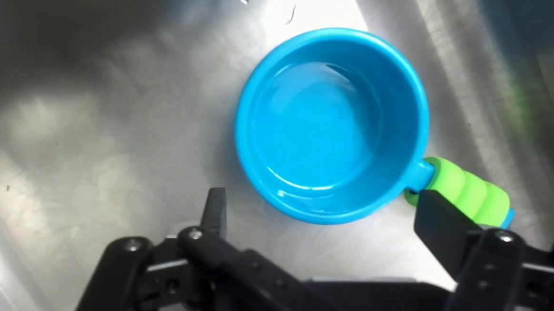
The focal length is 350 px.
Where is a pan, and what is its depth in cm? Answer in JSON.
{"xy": [323, 124], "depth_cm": 24.4}
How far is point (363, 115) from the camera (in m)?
0.245
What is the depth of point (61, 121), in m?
0.228
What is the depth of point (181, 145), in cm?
23.9
